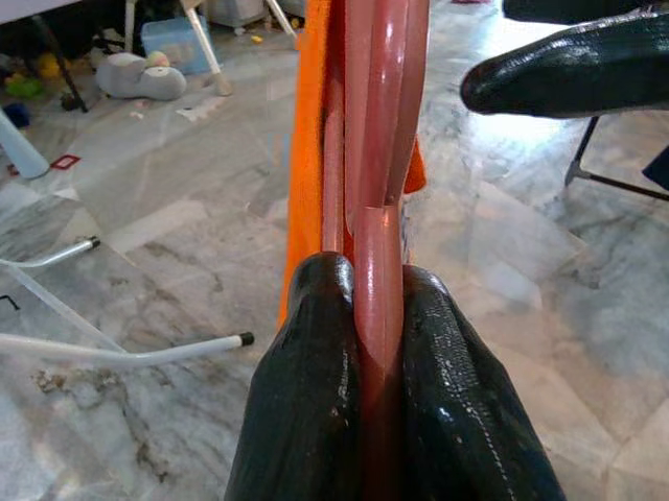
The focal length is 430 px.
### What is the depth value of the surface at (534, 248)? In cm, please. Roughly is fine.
105 centimetres

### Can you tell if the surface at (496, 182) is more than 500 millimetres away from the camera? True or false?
True

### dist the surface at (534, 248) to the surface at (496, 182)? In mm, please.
271 millimetres

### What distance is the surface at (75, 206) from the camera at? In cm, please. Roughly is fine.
124 centimetres

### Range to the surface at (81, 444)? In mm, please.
770 millimetres

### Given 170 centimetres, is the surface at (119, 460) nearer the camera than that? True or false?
True

